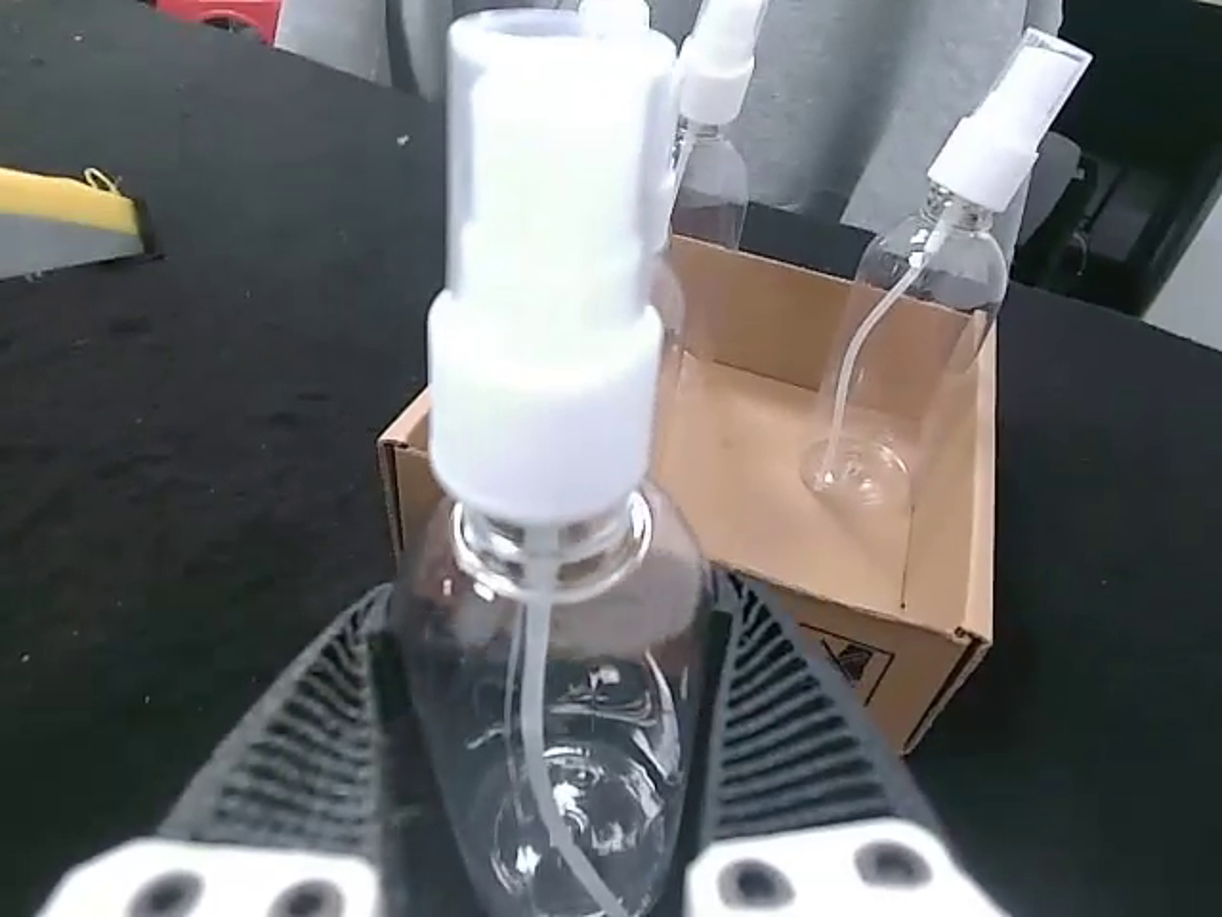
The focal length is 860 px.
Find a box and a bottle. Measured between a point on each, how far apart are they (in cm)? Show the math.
Box: at (888, 593), depth ≈ 26.2 cm
Bottle: at (930, 277), depth ≈ 24.3 cm
Difference across the image ≈ 9.2 cm
Depth difference = 26.2 − 24.3 = 1.9 cm
Total distance = √(difference across the image² + depth difference²) = √(9.2² + 1.9²) = 9.4 cm
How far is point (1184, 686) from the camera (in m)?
0.25
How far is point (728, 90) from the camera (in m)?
0.25
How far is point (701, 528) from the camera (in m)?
0.27
